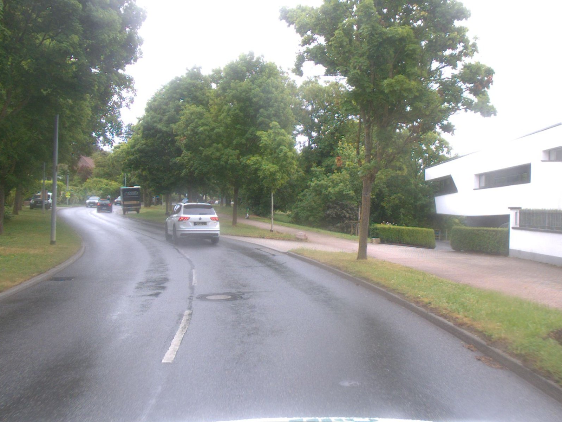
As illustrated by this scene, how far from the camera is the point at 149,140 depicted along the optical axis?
46.9 meters

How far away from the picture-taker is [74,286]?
1148cm

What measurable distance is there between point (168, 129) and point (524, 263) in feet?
100

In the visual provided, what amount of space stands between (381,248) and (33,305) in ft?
58.9

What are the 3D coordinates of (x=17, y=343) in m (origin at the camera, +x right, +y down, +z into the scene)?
(-3.06, 1.46, 6.73)

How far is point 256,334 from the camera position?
694 cm

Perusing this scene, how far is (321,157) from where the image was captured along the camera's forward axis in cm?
6142

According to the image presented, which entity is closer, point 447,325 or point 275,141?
point 447,325

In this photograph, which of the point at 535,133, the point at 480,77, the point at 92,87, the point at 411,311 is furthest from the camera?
the point at 535,133

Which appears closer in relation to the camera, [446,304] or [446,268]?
[446,304]

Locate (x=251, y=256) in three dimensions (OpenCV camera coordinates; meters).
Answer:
(-0.91, 1.36, 17.68)

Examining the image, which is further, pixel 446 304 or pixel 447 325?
pixel 446 304

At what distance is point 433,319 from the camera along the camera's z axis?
776 centimetres

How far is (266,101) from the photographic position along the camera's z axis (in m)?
34.8

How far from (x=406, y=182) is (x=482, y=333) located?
58.6 metres

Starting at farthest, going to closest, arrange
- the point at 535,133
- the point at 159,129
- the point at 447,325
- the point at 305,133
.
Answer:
the point at 305,133, the point at 159,129, the point at 535,133, the point at 447,325

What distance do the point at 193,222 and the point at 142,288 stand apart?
1105cm

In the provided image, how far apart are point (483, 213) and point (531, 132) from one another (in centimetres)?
918

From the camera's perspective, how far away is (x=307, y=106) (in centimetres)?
6617

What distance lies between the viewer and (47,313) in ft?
28.2

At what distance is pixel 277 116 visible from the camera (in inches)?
1365

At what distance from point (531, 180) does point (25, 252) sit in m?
26.4

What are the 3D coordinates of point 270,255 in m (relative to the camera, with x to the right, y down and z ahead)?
(-0.34, 1.37, 18.43)
